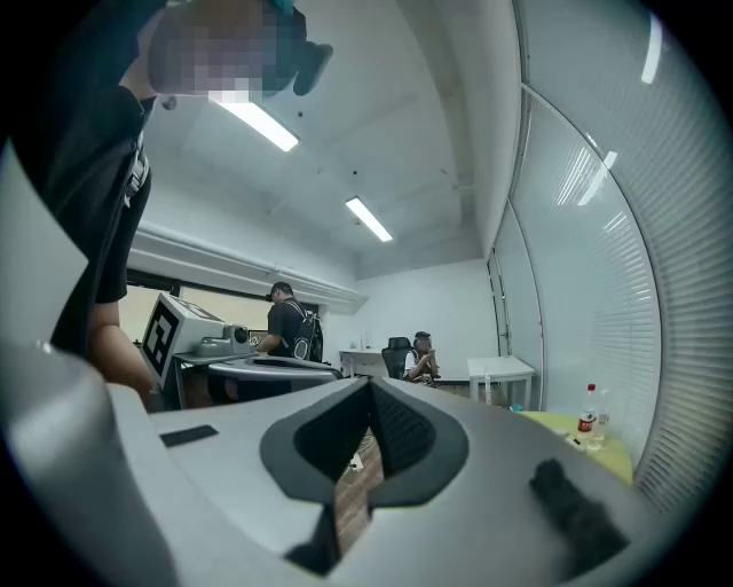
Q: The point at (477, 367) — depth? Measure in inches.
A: 63.7in
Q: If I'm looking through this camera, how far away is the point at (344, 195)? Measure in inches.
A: 102.4in
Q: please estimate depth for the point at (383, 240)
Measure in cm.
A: 309.0cm
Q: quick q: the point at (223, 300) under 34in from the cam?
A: Nope
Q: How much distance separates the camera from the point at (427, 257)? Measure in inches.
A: 147.0in
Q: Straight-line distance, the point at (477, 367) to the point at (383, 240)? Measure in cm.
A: 249.1cm
